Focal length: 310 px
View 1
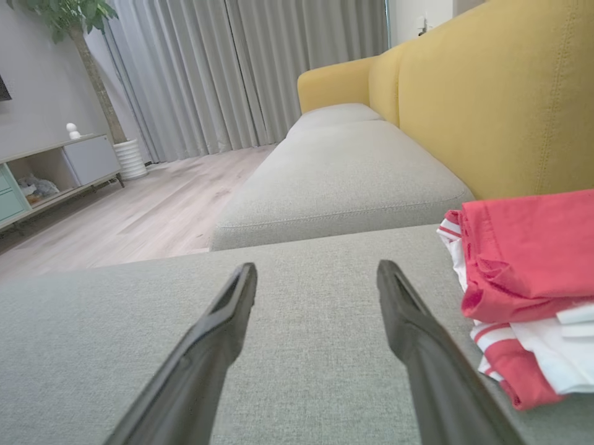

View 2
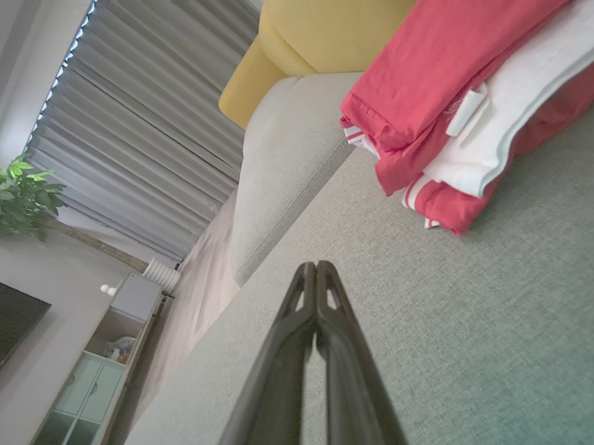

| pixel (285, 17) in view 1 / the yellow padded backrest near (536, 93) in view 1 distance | 338 centimeters. |
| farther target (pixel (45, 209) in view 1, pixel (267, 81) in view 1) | Pixel (267, 81) in view 1. |
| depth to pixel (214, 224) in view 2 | 363 centimeters. |
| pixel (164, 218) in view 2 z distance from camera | 389 centimeters. |
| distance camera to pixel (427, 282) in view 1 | 27 centimeters. |
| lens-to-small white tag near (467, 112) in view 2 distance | 17 centimeters. |
